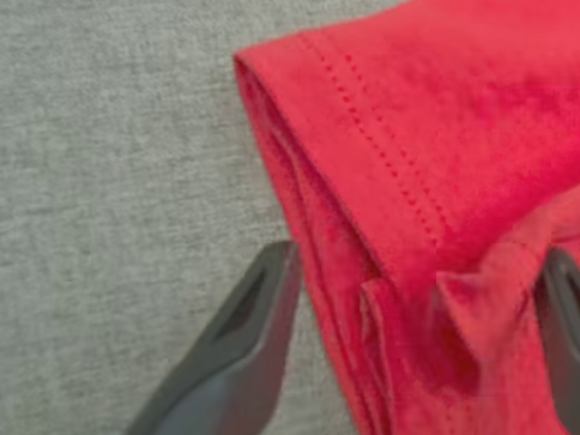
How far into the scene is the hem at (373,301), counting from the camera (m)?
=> Roughly 0.116 metres.
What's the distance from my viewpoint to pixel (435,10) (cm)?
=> 13.4 centimetres or so.
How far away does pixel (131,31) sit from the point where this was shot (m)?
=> I'd estimate 0.132 metres.
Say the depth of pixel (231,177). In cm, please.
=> Around 12.6 centimetres.
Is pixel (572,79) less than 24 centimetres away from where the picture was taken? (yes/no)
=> yes
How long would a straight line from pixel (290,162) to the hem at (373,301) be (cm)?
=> About 3.4 centimetres apart.
